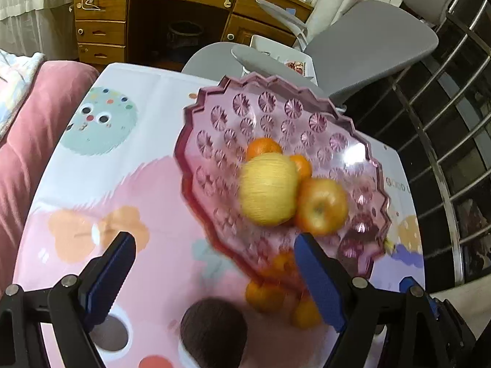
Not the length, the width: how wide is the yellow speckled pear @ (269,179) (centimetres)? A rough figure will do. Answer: 6 cm
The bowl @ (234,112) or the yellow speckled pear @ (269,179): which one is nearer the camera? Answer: the yellow speckled pear
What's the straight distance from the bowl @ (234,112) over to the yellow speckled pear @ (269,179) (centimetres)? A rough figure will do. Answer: 11 cm
